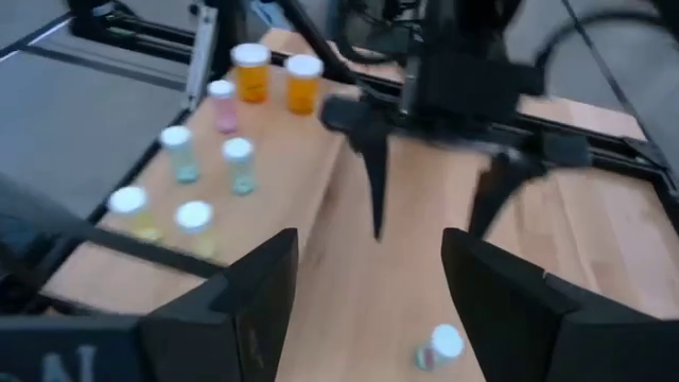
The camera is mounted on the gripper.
Q: Camera distance of point (91, 266)?
Options: 5.6 inches | 11.9 inches | 8.1 inches
A: 11.9 inches
Q: Camera distance of point (633, 143)?
Options: 8.1 inches | 38.0 inches | 13.5 inches | 22.7 inches
A: 22.7 inches
Q: Camera distance of point (441, 70)?
Options: 8.0 inches | 17.3 inches
A: 8.0 inches
Q: Camera distance of point (283, 128)?
Options: 32.0 inches | 17.8 inches | 57.4 inches
A: 17.8 inches
Q: Camera distance of point (625, 85)?
Options: 100.2 inches | 152.8 inches | 233.1 inches
A: 100.2 inches
Q: Camera distance of point (169, 163)?
Options: 15.3 inches | 8.1 inches
A: 15.3 inches
